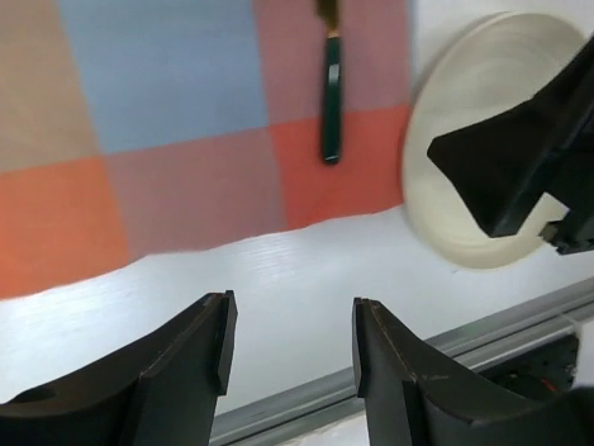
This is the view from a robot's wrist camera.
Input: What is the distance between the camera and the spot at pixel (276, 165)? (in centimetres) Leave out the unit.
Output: 33.1
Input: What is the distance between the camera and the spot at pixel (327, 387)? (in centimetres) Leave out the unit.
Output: 41.4
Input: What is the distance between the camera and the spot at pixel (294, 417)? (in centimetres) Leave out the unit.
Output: 41.1
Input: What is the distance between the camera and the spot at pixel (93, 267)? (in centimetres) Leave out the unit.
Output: 30.7
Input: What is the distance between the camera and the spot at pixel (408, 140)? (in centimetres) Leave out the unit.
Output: 35.6
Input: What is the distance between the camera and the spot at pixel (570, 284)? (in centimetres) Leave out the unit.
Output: 49.7
